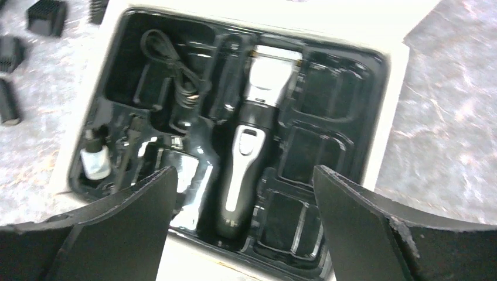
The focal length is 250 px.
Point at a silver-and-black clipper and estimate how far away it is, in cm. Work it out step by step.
Pixel: (275, 61)
Edge pixels: (220, 235), (280, 48)
Apparent span = √((280 - 220)² + (235 - 48)²) = 196 px
True span ≈ 17.8 cm
Depth = focal length · true span / apparent span = 250 · 17.8 / 196 = 22.7 cm
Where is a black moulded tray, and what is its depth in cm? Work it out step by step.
Pixel: (330, 105)
Edge pixels: (96, 89), (361, 176)
Apparent span = √((361 - 96)² + (176 - 89)²) = 279 px
True span ≈ 25.5 cm
Depth = focal length · true span / apparent span = 250 · 25.5 / 279 = 22.8 cm
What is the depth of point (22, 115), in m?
0.333
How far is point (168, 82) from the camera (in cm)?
25.6
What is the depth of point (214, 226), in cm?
22.4
